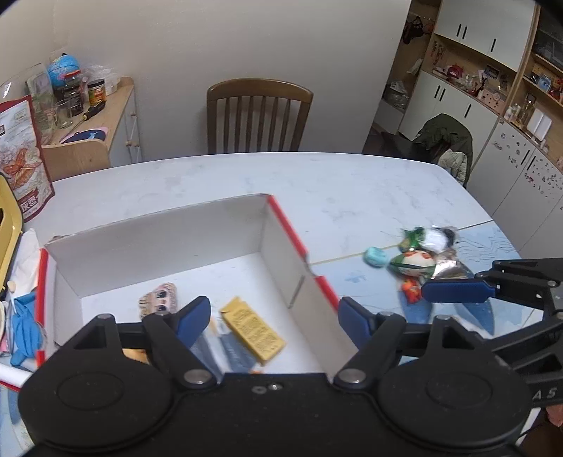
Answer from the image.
### Distance of the cardboard box at (285, 225) from the lens?
Approximately 28 cm.

### Distance of the yellow packet at (253, 329) from the lens?
Approximately 27 cm.

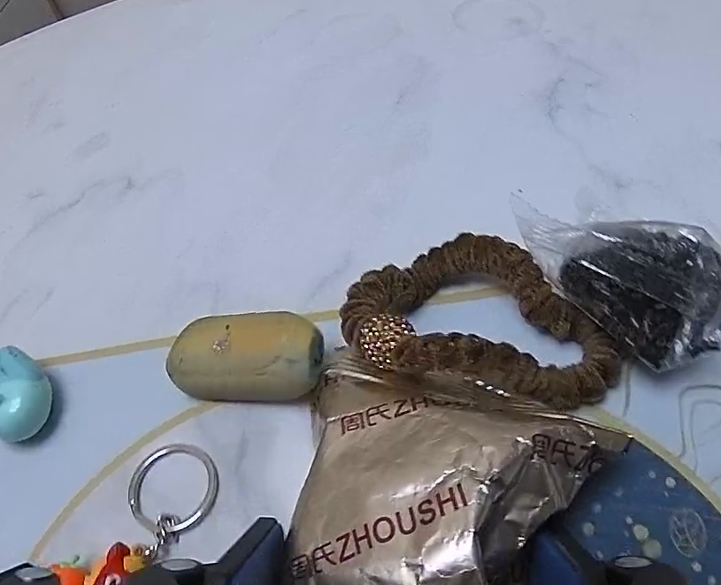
### Distance of the crinkled gold snack bag at (412, 520) from the lens?
Approximately 12 cm.

### Distance of the spot at pixel (521, 329) from the lens?
Approximately 20 cm.

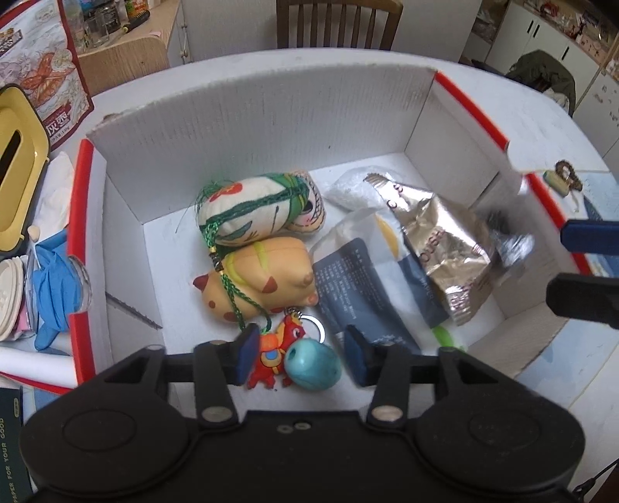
### Distance of the yellow pig toy at (263, 279) from the lens?
Approximately 16 cm.

### Distance of the white cardboard box at (247, 115) from the lens?
Approximately 18 cm.

